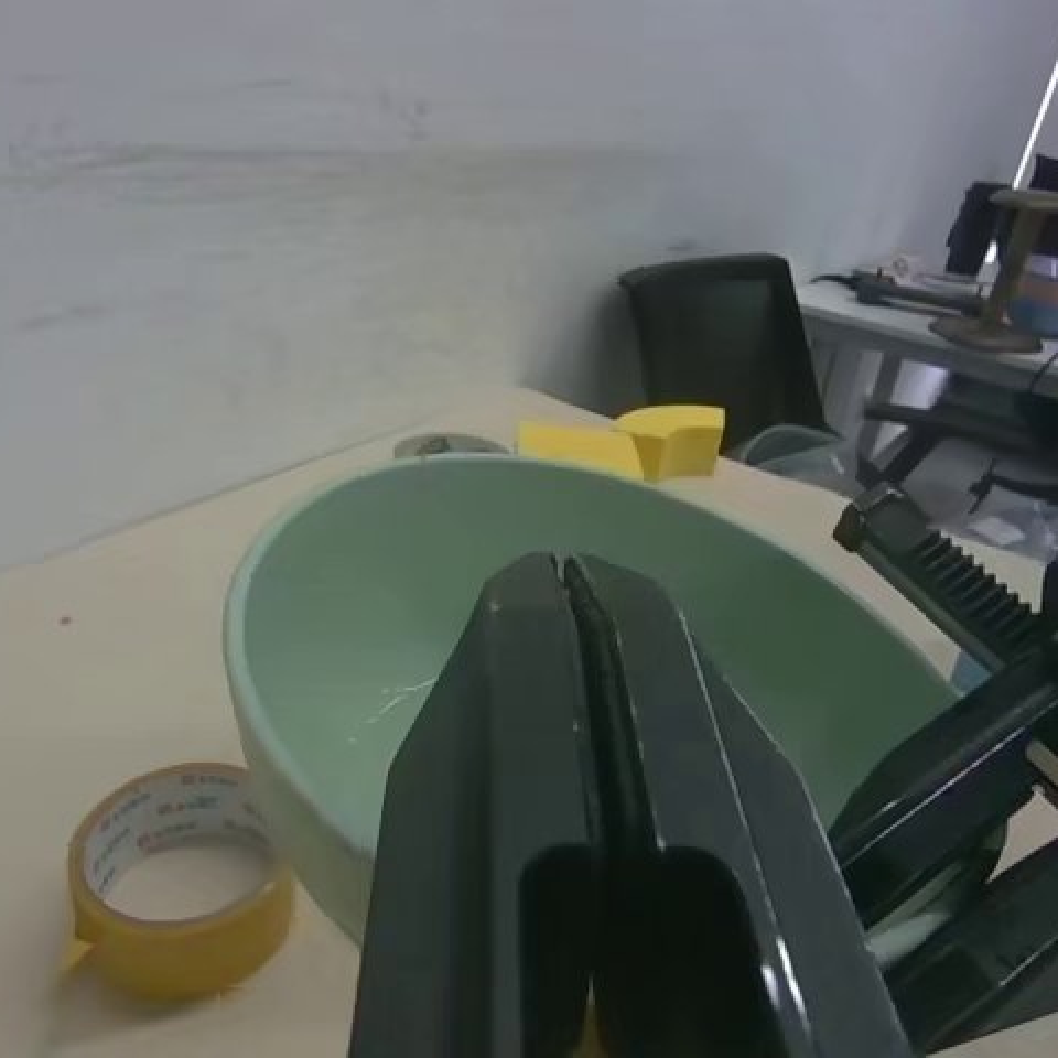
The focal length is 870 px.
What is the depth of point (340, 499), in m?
0.190
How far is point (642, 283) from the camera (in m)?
0.926
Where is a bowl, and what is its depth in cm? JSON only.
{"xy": [353, 594], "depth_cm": 19.0}
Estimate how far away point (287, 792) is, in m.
0.116
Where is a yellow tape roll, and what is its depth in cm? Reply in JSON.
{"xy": [186, 803], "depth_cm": 33.8}
